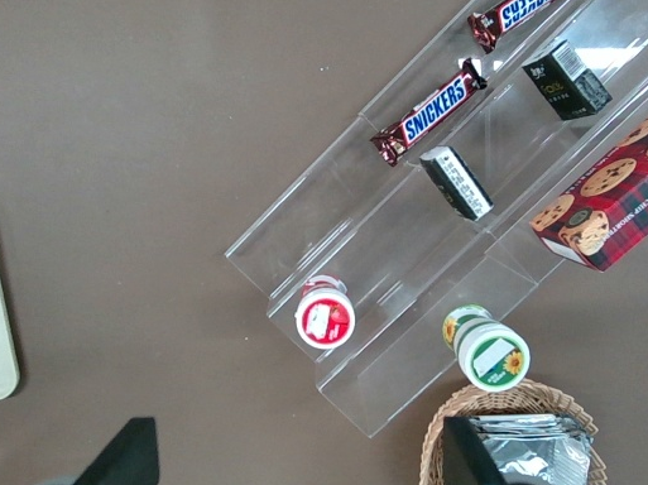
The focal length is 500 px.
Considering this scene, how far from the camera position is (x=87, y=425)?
641 millimetres

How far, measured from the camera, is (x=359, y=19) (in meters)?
0.567

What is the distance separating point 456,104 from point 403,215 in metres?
0.148

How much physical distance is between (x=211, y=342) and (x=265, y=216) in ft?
0.566

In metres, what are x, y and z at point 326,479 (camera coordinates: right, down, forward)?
(0.003, 0.307, 0.646)

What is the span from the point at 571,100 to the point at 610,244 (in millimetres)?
171

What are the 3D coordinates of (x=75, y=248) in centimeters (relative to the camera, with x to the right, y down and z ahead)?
(-29.4, 0.7, 60.3)

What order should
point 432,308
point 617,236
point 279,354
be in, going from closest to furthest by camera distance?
point 617,236 < point 432,308 < point 279,354

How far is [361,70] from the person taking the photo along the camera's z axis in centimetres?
57.6

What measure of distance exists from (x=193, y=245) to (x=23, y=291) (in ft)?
0.691

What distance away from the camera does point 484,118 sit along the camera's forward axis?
57.4cm

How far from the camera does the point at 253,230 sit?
59.6 cm

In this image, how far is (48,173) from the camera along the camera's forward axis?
1.934ft

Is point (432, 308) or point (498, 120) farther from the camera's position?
point (498, 120)

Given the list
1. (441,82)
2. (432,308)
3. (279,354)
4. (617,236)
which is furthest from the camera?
(279,354)

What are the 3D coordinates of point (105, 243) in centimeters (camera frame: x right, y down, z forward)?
(-25.9, 0.1, 60.2)

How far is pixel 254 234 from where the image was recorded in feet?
1.962

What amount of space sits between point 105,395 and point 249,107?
0.399m

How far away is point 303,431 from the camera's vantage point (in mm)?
637

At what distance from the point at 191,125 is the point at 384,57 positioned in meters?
0.235

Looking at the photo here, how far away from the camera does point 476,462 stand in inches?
4.44

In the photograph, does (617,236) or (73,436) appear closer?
(617,236)

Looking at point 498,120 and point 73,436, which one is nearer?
point 498,120
